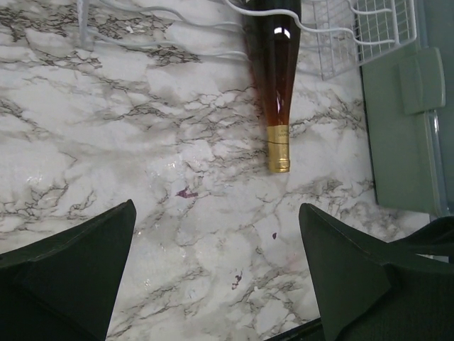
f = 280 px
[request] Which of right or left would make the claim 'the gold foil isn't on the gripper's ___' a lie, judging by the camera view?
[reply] right
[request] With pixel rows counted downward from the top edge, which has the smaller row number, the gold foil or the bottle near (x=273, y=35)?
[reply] the bottle
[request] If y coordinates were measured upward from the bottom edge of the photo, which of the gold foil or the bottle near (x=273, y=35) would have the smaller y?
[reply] the gold foil
